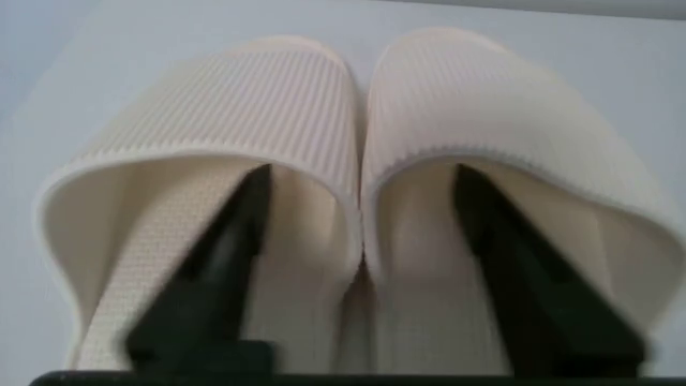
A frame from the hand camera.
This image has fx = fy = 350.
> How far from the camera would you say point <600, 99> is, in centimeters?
19.2 cm.
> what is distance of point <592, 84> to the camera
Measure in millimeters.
198 mm from the camera.
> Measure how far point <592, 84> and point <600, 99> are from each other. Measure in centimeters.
1.1 cm or so.
